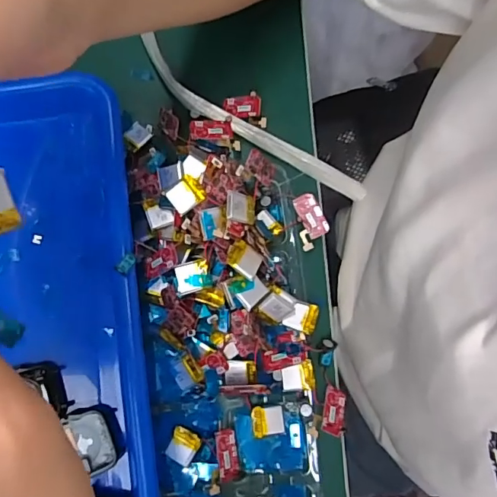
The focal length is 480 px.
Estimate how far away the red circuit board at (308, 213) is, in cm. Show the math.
Edge pixels: (301, 194), (320, 237)
True size ≈ 3.1 cm
Apparent size = √((320 − 301)² + (237 − 194)²) = 47 px
Distance = focal length × true size ÷ apparent size = 480 × 3.1 ÷ 47 = 31.7 cm
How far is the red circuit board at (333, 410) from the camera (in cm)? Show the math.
Edge pixels: (337, 387), (331, 435)
True size ≈ 3.0 cm
Apparent size = √((337 − 331)² + (435 − 387)²) = 48 px
Distance = focal length × true size ÷ apparent size = 480 × 3.0 ÷ 48 = 30.0 cm
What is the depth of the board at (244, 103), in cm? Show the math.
Edge pixels: (222, 105), (261, 105)
True size ≈ 2.8 cm
Apparent size = 261 − 222 = 39 px
Distance = focal length × true size ÷ apparent size = 480 × 2.8 ÷ 39 = 34.5 cm
